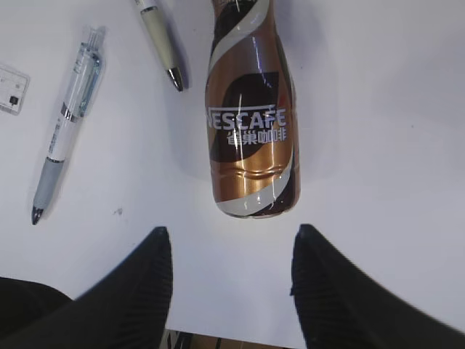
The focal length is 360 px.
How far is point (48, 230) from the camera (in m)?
0.28
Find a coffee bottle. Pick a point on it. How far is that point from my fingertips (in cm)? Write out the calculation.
Where the fingertips would meet: pixel (230, 235), depth ≈ 12.1 cm
Coffee bottle: pixel (251, 116), depth ≈ 20.0 cm
Forward = object depth - fingertip depth = 20.0 - 12.1 = 7.9 cm
Right of the fingertips ≈ 1.1 cm
Down from the fingertips ≈ -5.0 cm
Total distance = √(forward² + right² + down²) = √(7.9² + 1.1² + (-5.0)²) = 9.4 cm
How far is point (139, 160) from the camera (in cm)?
26.5
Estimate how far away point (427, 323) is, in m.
0.07
